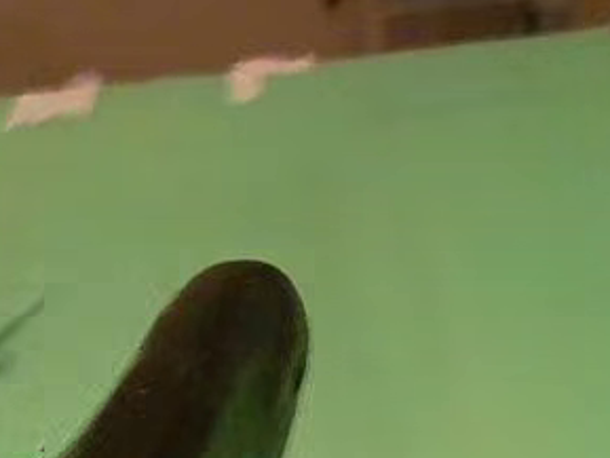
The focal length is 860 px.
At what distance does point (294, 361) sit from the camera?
10.0 centimetres

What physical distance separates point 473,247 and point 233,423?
332 mm

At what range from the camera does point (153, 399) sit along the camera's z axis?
7.2cm

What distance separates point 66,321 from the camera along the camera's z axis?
1.282 feet

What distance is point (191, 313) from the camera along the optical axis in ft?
0.289

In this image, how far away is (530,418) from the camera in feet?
1.027

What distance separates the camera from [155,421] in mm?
69

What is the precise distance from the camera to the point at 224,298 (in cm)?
9.2

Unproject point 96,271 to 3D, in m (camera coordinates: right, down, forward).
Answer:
(-0.095, 0.020, 0.417)

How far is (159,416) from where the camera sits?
0.229 feet

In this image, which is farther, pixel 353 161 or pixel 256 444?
pixel 353 161

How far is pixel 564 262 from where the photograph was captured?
380mm

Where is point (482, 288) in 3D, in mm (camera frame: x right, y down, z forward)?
(79, 26, 373)

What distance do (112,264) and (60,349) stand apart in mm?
55

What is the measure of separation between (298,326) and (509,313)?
273 millimetres

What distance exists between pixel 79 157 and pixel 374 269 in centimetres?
19.7

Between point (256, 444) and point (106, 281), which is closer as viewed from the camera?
point (256, 444)

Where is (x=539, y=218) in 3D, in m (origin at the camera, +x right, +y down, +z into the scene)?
(0.114, -0.005, 0.407)

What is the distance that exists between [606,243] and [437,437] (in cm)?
13.8
